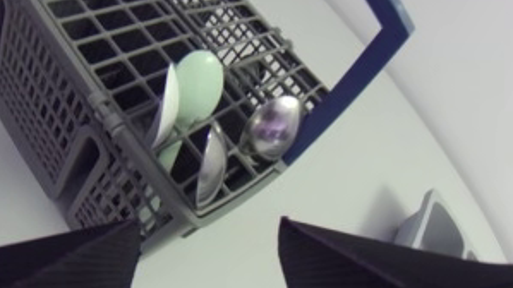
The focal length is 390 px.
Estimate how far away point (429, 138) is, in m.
0.635
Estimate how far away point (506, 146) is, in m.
0.567
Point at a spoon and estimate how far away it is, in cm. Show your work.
Location: (273, 122)
Endpoints: (260, 156), (284, 96)
Size in the image = √((284 − 260)² + (156 − 96)²) = 65 px
Real size ≈ 2.9 cm
Depth = focal length × real size / size in the image = 390 × 2.9 / 65 = 17.4 cm
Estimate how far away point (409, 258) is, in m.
0.070
